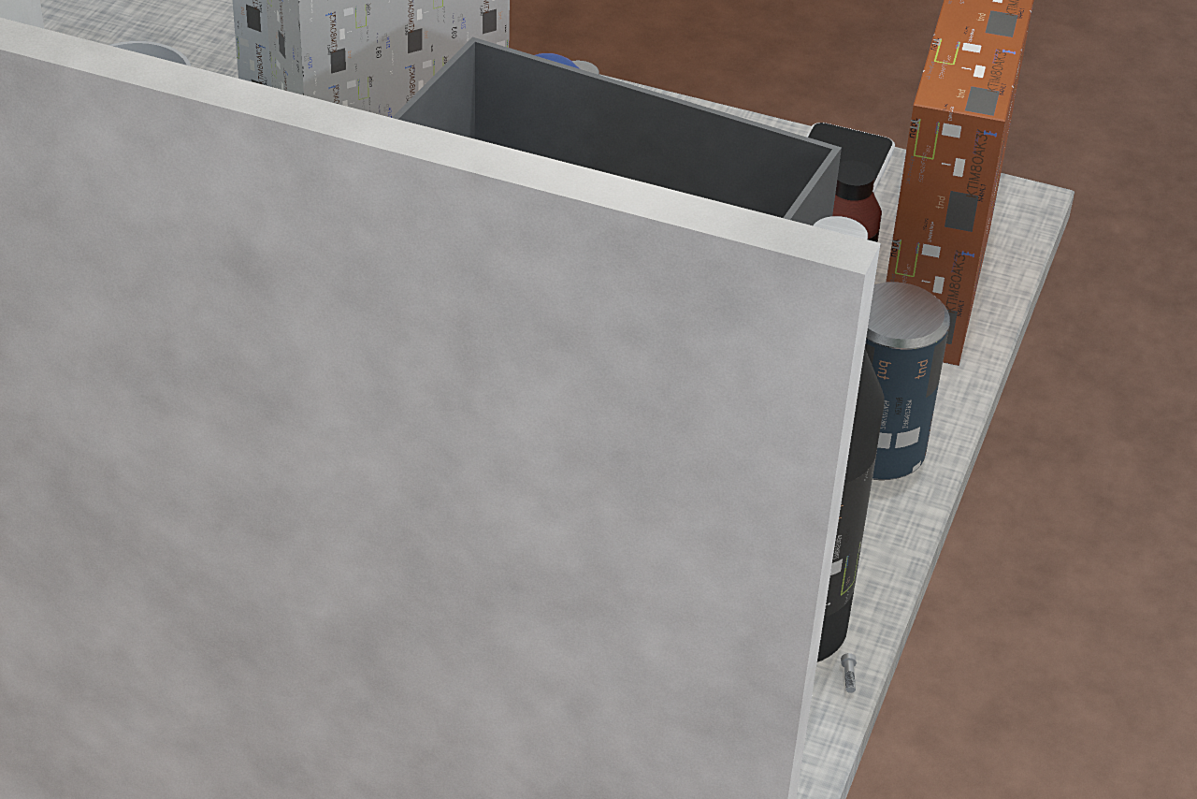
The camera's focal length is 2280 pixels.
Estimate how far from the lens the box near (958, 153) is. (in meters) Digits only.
1.49

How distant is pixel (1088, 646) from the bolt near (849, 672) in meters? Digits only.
1.11

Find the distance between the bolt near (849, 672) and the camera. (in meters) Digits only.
1.37

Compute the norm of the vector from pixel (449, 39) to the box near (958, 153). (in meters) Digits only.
0.38

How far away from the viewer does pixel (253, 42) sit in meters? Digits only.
1.74

